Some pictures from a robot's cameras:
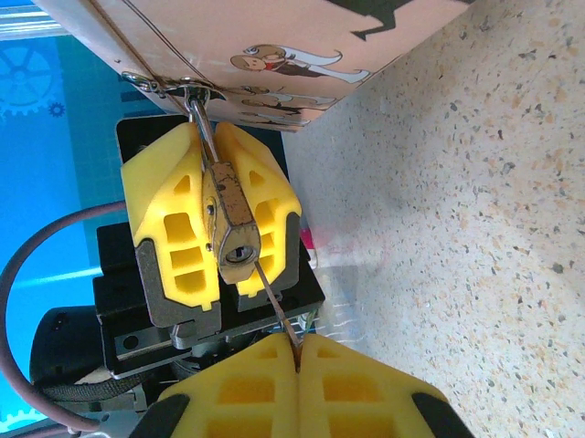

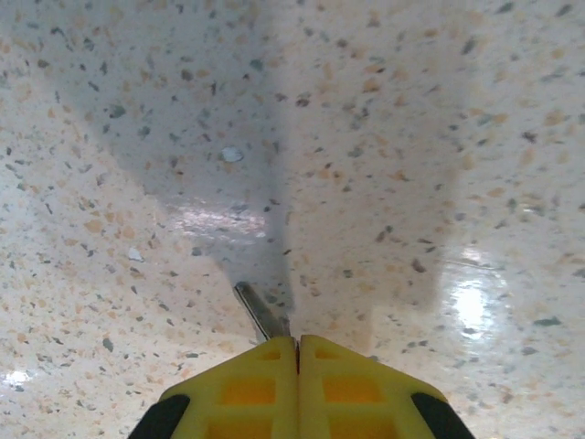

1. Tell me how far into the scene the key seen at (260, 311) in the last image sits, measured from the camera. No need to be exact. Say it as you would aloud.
Four inches
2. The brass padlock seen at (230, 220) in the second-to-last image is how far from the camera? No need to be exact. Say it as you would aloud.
Four inches
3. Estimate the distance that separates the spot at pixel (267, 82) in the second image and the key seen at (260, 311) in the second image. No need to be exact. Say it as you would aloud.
Two inches
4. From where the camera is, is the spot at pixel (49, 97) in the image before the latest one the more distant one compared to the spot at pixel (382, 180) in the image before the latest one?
Yes
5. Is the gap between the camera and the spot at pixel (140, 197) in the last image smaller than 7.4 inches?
Yes
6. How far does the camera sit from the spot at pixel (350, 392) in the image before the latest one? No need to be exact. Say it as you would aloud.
Three inches
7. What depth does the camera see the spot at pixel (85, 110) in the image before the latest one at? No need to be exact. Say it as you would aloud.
Twenty-eight inches
